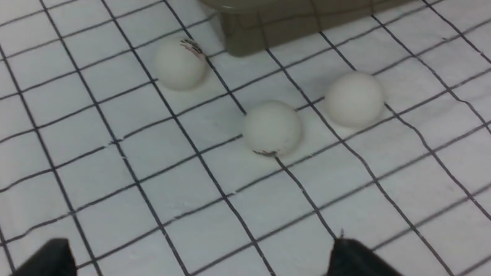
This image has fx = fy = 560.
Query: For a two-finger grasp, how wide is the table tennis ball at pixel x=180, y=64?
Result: 4.0 centimetres
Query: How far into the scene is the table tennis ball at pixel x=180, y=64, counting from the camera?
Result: 41.2 centimetres
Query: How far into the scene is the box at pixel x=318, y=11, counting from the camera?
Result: 42.8 centimetres
